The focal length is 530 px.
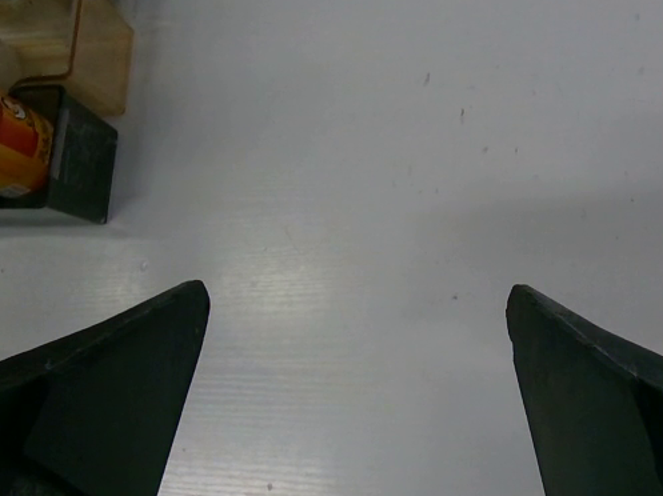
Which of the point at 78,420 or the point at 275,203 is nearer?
the point at 78,420

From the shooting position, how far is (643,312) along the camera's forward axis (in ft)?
0.990

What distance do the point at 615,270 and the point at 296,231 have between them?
20.4cm

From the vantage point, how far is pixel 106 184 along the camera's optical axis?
0.382 meters

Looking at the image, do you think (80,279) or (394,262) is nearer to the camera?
(394,262)

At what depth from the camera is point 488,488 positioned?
0.303m

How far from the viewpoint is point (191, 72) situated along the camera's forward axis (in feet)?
1.292

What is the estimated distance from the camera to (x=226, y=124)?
380 millimetres

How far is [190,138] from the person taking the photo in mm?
384

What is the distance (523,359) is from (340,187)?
0.239m

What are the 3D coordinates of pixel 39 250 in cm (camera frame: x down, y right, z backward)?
(0.1, -20.8, -39.0)

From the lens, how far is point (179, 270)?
14.42 inches

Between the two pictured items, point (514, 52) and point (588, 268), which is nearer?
point (588, 268)

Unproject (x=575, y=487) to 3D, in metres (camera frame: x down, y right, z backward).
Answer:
(0.045, 0.046, -0.095)

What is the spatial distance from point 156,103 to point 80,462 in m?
0.345

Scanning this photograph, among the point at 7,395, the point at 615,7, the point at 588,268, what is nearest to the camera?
the point at 7,395

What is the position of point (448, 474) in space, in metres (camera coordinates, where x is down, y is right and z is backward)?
(0.134, 0.070, -0.309)

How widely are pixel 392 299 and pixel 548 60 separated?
0.194 metres

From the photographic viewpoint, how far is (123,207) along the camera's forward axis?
38.4 centimetres

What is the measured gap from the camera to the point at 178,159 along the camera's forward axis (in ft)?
1.255

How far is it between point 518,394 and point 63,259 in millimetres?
321

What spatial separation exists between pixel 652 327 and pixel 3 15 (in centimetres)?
49.4

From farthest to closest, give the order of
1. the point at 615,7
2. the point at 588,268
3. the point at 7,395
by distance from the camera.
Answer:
the point at 615,7
the point at 588,268
the point at 7,395
